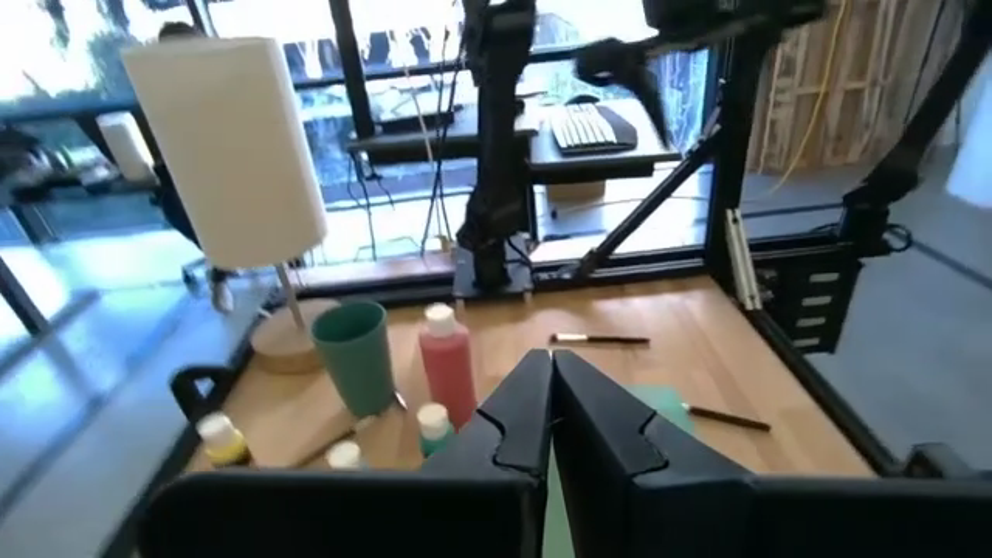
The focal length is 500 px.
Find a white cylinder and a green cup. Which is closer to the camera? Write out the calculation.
White cylinder: at (211, 84), depth ≈ 49.8 cm
Green cup: at (349, 326), depth ≈ 59.9 cm
Comparison: 49.8 < 59.9
Closer to the camera: white cylinder
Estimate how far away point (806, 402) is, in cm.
55.9
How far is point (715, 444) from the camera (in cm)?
52.2
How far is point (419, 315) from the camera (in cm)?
78.9
